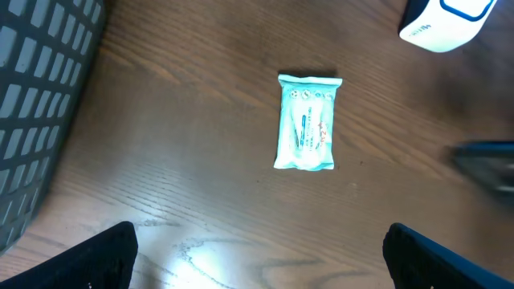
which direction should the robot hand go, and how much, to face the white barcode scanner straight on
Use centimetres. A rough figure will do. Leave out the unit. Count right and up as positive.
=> [25, 7]
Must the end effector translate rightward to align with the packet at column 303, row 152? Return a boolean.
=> True
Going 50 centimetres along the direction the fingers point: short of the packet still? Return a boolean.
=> False
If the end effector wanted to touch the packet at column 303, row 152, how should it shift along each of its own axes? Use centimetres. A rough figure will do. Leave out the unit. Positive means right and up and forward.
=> [6, -10, 25]
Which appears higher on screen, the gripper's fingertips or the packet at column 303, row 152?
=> The packet at column 303, row 152
